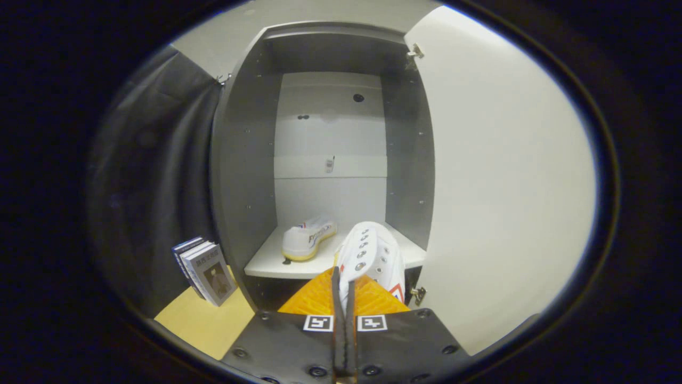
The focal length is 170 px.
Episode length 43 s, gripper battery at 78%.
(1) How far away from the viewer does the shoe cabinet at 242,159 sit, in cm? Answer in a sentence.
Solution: The shoe cabinet at 242,159 appears at a camera distance of 27.9cm.
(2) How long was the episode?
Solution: 43 s
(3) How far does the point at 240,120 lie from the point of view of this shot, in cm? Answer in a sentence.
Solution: Seen from the camera, the point at 240,120 lies at a depth of 24.7cm.
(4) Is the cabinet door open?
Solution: Yes, the white door is swung open.
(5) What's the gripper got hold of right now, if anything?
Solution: It appears to be holding a white shoe.
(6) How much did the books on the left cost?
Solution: Can't tell from the photo.
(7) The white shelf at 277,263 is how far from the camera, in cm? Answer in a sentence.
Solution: Relative to the camera, the white shelf at 277,263 sits at a depth of 27.2cm.
